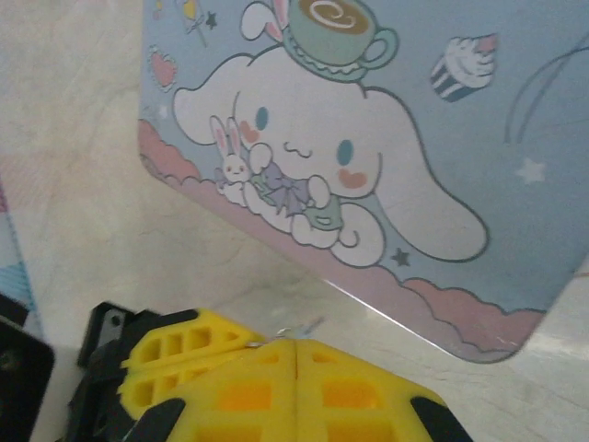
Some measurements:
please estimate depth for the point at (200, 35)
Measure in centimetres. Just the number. 23.4
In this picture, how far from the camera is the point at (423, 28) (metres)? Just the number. 0.158
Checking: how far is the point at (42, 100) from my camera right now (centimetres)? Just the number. 38.5
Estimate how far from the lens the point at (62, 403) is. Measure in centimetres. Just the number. 19.2
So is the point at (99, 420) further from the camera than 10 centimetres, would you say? Yes
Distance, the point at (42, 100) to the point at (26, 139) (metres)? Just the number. 0.079
